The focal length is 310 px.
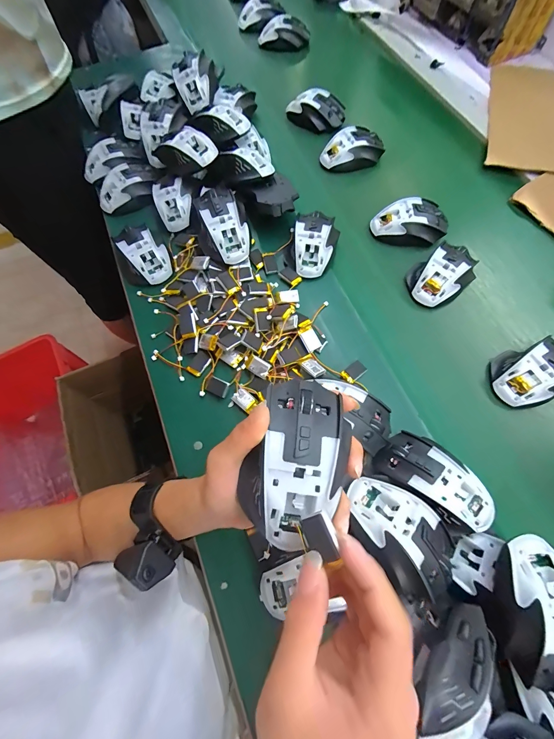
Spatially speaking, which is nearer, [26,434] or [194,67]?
[194,67]

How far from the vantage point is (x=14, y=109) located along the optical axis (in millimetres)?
469

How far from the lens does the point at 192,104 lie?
55.6cm

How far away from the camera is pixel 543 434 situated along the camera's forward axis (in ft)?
1.282

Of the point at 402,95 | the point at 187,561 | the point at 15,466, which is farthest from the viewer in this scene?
the point at 15,466

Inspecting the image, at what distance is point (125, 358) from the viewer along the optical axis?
2.595ft

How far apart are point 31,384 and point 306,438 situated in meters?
1.102

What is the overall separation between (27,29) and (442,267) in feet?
2.324

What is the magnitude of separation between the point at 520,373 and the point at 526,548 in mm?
206

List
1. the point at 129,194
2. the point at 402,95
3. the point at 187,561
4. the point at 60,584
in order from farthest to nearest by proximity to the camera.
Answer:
1. the point at 402,95
2. the point at 129,194
3. the point at 187,561
4. the point at 60,584

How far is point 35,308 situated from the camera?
1354 mm

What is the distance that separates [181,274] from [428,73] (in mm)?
727

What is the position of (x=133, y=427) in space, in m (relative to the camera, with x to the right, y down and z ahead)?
(-0.478, 0.193, 1.042)

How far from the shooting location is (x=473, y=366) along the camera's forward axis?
0.431 metres

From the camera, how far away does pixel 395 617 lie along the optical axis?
0.514 ft

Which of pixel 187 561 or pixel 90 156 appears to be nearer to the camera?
pixel 187 561

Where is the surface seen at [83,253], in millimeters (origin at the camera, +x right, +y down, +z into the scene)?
(-428, -258, 684)

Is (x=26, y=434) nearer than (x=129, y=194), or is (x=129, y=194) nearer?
(x=129, y=194)

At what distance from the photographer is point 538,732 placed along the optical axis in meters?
0.254

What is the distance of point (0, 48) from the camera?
428 millimetres

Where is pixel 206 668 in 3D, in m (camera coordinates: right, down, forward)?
(-0.065, 0.277, 0.293)

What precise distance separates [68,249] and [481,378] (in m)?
0.818

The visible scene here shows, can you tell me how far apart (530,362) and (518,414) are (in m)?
0.070
